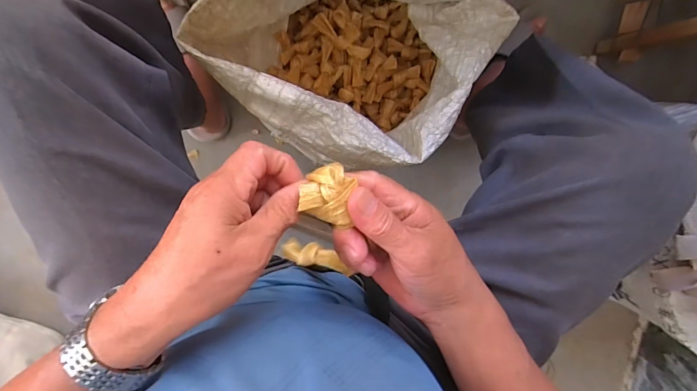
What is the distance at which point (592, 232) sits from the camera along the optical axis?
12.61 inches

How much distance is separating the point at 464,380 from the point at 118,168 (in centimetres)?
32.9

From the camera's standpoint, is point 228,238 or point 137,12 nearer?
point 228,238

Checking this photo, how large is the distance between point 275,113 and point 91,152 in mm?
221

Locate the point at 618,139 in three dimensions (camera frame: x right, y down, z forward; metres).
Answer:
(0.226, -0.047, 0.329)

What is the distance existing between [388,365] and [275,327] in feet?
0.293

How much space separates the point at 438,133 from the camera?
442mm

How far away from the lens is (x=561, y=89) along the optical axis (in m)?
0.489

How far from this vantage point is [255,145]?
0.794 ft

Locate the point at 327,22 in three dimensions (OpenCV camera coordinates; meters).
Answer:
(-0.033, -0.262, 0.570)

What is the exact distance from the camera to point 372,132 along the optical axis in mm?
455

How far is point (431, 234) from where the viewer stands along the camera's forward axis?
0.264 m

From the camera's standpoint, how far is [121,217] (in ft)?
1.015

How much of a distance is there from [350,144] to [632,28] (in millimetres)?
607

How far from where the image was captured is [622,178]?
0.311m

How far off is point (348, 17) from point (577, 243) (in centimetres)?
44.3

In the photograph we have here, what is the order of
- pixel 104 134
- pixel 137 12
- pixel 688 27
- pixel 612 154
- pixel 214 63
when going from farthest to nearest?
pixel 688 27 → pixel 137 12 → pixel 214 63 → pixel 612 154 → pixel 104 134

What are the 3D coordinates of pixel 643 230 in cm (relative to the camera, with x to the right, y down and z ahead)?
(24.0, 2.8, 32.1)

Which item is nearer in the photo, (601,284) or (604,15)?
(601,284)

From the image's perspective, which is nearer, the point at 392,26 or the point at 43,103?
the point at 43,103

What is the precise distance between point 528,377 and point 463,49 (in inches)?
13.95

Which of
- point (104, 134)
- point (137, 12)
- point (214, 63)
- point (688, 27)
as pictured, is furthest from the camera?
point (688, 27)

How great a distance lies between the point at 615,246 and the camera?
32.2 centimetres
